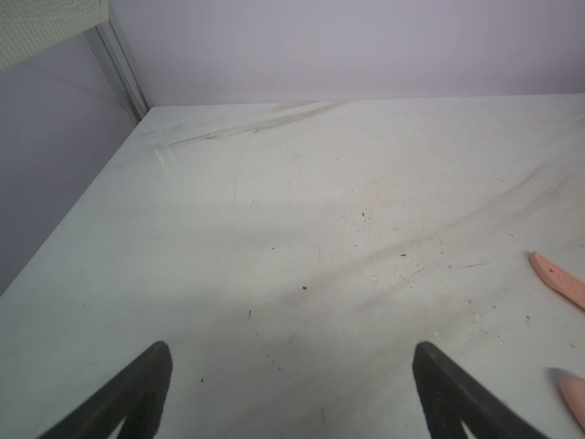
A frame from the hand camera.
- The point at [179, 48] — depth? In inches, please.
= 14.2
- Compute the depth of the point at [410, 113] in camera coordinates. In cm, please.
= 36.2
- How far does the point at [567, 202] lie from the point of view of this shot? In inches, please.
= 9.2
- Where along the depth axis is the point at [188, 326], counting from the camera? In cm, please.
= 17.9
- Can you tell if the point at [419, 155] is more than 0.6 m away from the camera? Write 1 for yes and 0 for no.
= 0
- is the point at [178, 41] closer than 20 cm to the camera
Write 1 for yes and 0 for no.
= 0
